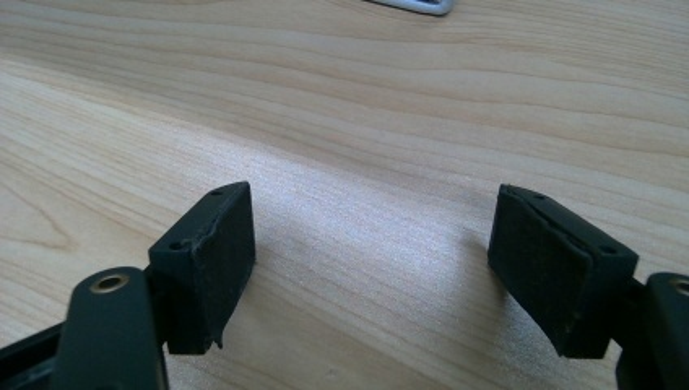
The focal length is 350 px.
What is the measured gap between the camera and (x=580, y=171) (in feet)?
0.39

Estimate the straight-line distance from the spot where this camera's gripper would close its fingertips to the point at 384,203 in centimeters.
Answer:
0.5

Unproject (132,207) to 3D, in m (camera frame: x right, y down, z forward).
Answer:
(-0.067, 0.004, 0.112)

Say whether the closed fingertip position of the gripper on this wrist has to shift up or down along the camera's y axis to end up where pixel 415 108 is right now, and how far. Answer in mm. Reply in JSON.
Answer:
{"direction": "up", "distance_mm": 39}

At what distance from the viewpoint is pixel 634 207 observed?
0.11 m

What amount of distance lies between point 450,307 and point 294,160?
6.7 cm

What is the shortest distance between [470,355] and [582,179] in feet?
0.23

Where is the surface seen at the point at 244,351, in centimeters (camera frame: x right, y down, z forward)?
(-2.6, 4.1, 9.2)

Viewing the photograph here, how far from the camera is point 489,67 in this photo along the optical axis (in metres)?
0.14

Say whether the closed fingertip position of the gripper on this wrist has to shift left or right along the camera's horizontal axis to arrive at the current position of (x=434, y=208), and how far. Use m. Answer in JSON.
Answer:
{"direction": "right", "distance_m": 0.020}

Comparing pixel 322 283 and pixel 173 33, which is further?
pixel 173 33

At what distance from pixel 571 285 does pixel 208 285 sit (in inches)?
2.64

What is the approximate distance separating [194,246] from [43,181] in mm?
92

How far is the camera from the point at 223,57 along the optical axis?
0.14 metres

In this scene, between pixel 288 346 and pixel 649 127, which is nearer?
pixel 288 346

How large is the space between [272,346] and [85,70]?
5.22 inches

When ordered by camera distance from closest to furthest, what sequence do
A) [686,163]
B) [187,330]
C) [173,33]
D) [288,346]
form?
1. [187,330]
2. [288,346]
3. [686,163]
4. [173,33]

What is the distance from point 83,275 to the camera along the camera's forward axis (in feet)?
0.33

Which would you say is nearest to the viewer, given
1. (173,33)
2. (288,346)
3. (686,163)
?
(288,346)

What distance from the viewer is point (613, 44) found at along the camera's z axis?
149 millimetres

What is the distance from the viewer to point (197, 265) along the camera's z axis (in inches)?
2.46

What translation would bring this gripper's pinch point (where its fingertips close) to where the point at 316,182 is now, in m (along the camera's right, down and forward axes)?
(-0.018, -0.010, 0.004)

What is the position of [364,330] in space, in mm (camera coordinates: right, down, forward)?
(6, 37, 95)

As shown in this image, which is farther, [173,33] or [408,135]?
[173,33]

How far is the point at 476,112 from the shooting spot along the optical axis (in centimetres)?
13.1

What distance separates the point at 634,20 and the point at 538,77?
0.208 ft

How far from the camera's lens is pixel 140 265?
0.10 m
